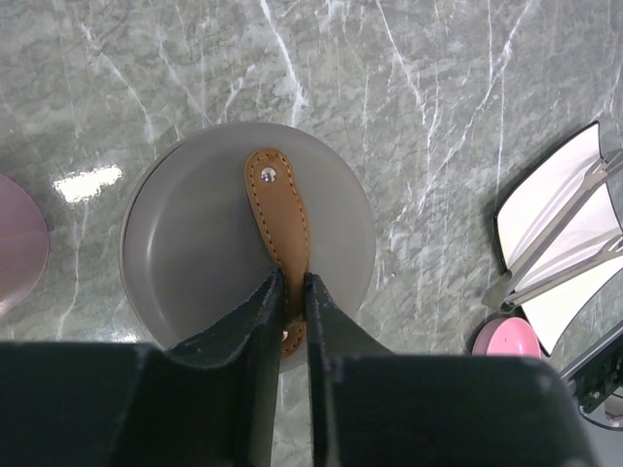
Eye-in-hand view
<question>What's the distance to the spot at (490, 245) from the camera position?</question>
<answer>Roughly 43.9 centimetres</answer>
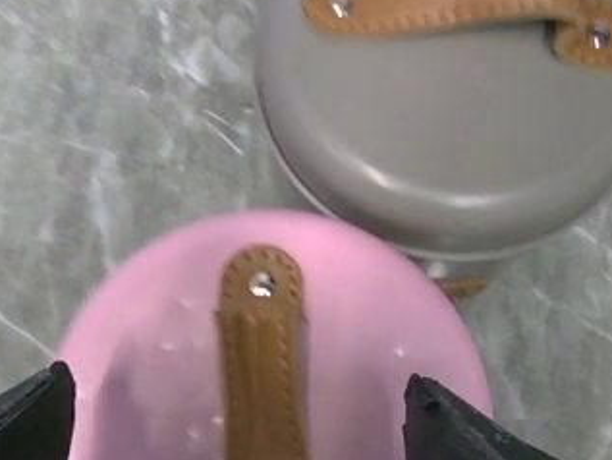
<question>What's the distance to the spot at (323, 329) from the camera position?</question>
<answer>Roughly 17.2 centimetres</answer>
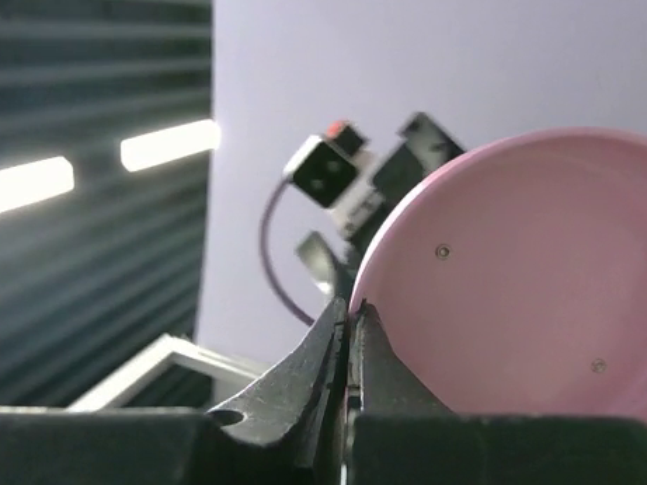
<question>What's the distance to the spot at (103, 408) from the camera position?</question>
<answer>Roughly 93.8 centimetres</answer>
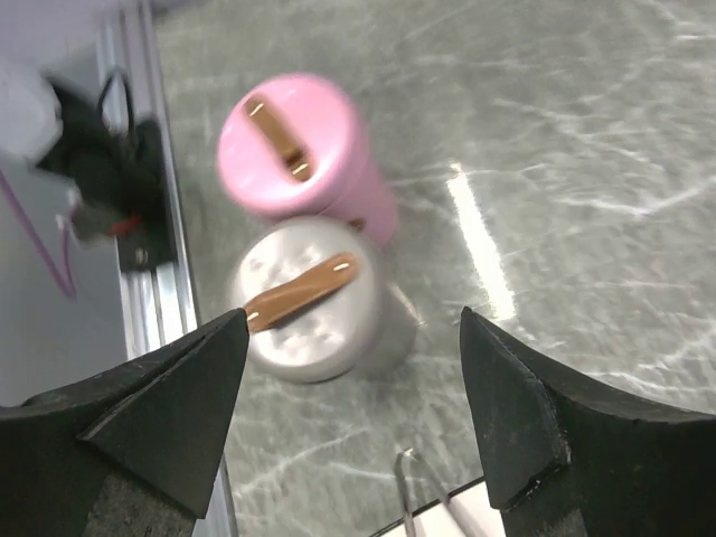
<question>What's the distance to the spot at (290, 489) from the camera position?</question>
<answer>Roughly 40.6 centimetres</answer>
